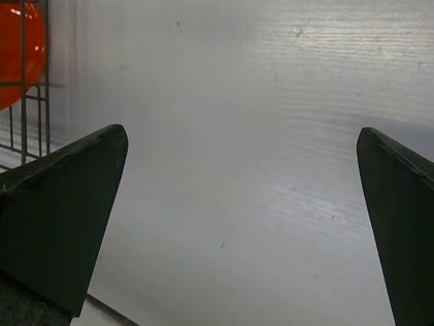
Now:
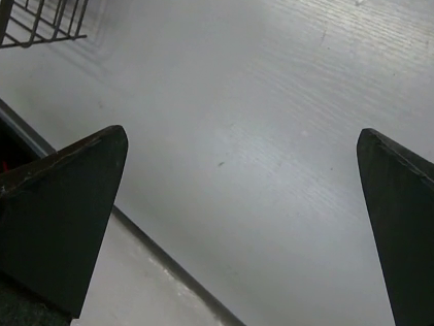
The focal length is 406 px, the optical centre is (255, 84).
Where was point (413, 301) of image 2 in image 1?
on the gripper
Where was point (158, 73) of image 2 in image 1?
[134, 169]
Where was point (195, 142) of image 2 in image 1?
[190, 231]
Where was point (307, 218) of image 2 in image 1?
[327, 280]
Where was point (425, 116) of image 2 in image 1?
[406, 127]
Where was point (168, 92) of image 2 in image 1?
[149, 186]
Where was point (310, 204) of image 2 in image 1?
[325, 264]
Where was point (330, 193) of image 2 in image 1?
[340, 244]
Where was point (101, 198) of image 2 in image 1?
on the gripper
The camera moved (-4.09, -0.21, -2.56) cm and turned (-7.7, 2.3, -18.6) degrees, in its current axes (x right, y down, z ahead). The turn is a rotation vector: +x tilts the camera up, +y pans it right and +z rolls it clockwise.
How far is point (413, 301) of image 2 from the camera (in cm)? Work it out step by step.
In image 1: it moves with the camera, so can't triangulate
Estimated depth ≈ 9.6 cm
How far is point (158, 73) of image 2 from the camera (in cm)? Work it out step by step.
In image 1: (134, 169)
Lens distortion: small
Without the rotation = (134, 169) rotated by (7.7, -2.3, 18.6) degrees = (106, 70)
Shift in x = 106 - 158 = -52 px
Pixels from centre = 106 - 255 = -149 px
Depth = (focal length · move right - pixels from centre · move ahead) / shift = (406 · (-4.09) - (-149) · (-2.56)) / (-52) = (-1660.54 - 381.44) / (-52) = -2041.98 / (-52) = 39.3 cm
